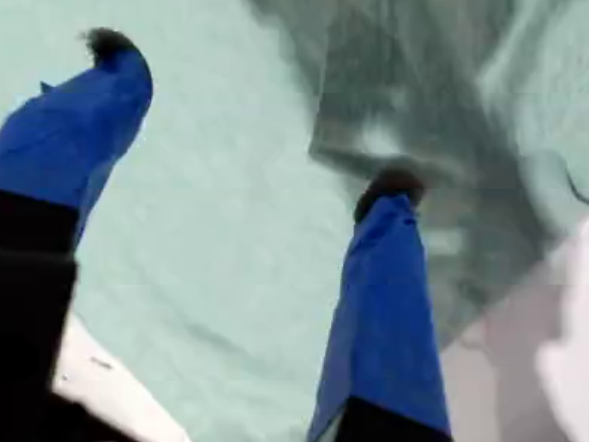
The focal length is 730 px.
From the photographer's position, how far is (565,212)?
7.76 inches

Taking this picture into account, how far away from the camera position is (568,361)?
0.228 meters

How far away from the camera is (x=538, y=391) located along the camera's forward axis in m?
0.241

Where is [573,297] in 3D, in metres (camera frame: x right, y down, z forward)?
(0.083, 0.023, 0.214)

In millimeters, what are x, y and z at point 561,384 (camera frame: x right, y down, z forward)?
(88, 54, 235)

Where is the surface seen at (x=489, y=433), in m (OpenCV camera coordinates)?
(0.071, 0.077, 0.261)

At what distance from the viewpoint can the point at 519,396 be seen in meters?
0.245

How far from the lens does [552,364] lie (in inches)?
9.13

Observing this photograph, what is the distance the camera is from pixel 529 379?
0.784 ft

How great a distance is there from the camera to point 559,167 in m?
0.189

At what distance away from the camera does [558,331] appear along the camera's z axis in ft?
0.731

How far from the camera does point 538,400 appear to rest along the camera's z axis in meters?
0.243
